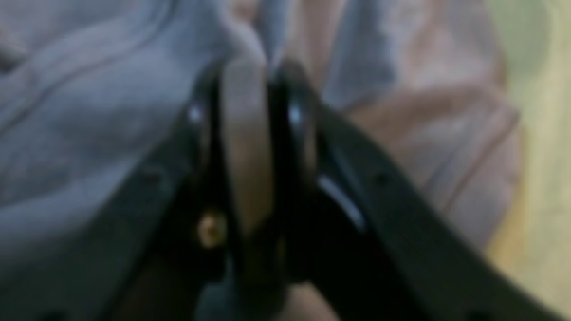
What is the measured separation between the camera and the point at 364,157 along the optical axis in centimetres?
8.8

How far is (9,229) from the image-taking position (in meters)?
0.14

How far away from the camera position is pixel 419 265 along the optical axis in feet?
0.22

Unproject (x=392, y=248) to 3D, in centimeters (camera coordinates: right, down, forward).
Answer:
(1.4, 1.1, 6.8)

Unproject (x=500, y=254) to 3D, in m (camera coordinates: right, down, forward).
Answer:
(0.075, 0.033, 0.185)

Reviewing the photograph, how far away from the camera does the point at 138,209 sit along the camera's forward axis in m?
0.08

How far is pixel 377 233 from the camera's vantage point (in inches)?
2.81

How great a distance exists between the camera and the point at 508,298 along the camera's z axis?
0.06 metres

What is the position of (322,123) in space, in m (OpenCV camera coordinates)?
(0.007, -0.007, 0.097)

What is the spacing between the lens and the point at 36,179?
145mm

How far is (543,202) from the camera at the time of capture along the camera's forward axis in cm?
19.0

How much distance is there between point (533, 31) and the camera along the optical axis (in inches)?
7.97
